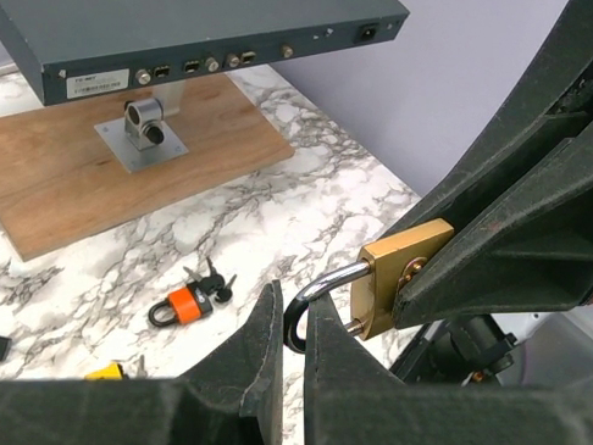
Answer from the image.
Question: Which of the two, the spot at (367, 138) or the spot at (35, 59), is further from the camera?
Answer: the spot at (367, 138)

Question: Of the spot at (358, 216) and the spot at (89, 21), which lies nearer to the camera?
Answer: the spot at (89, 21)

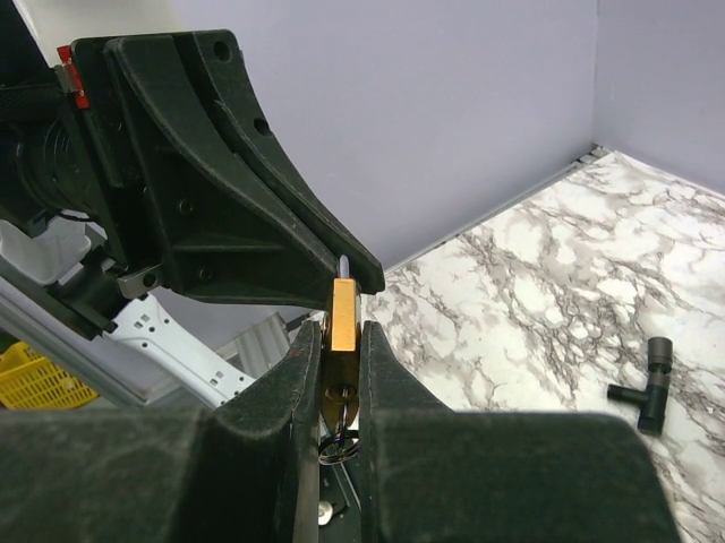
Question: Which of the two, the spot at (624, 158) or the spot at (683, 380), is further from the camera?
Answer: the spot at (624, 158)

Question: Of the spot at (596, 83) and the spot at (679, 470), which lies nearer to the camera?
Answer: the spot at (679, 470)

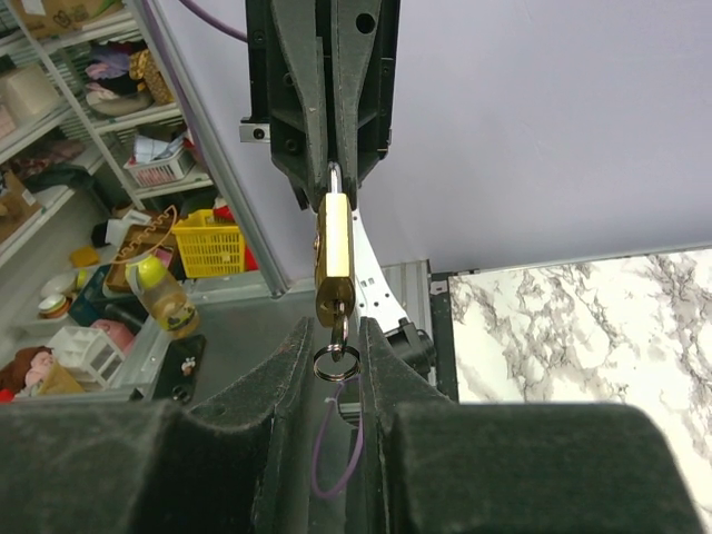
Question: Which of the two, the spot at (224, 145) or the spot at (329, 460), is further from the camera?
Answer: the spot at (224, 145)

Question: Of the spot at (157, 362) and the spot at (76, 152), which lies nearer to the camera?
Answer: the spot at (157, 362)

